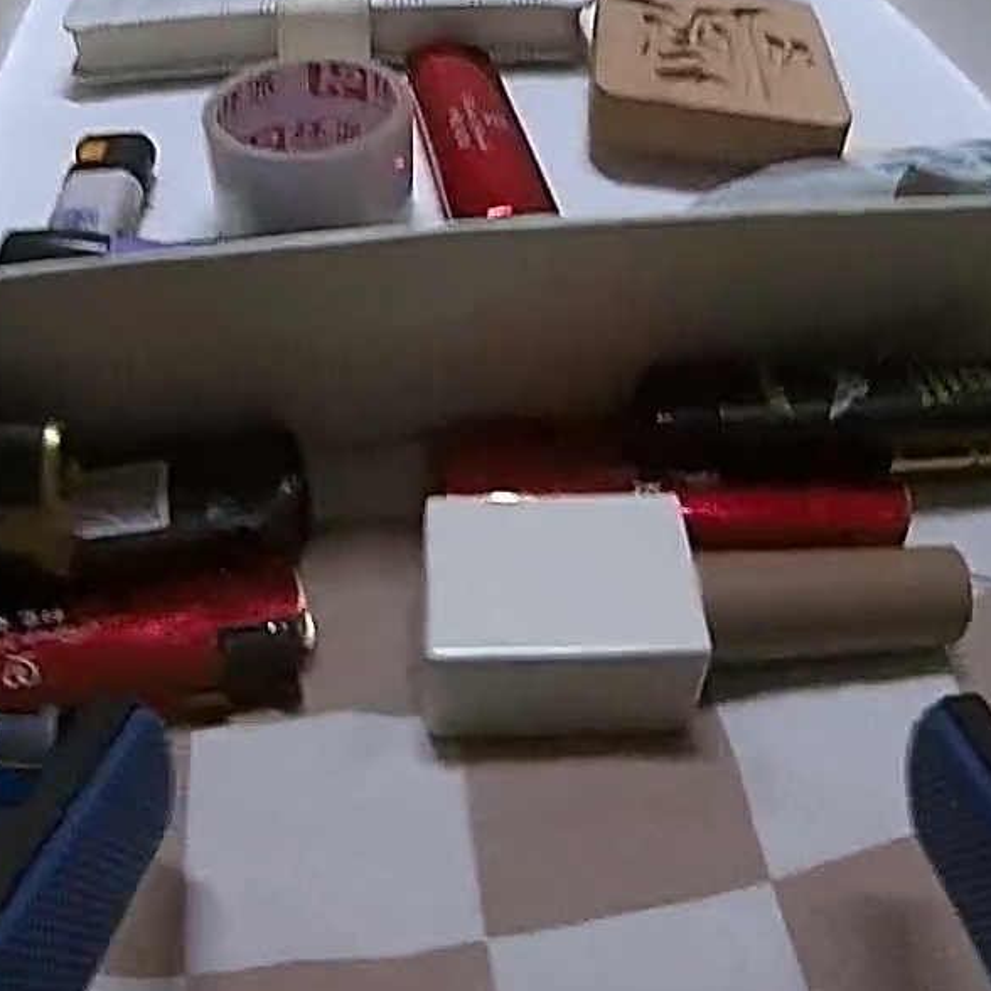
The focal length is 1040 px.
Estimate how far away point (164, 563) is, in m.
0.154
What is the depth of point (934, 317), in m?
0.187
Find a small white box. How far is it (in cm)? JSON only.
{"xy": [563, 616], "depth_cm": 13.9}
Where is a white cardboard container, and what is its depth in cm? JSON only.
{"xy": [376, 334], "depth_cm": 16.1}
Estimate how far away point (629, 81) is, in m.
0.233
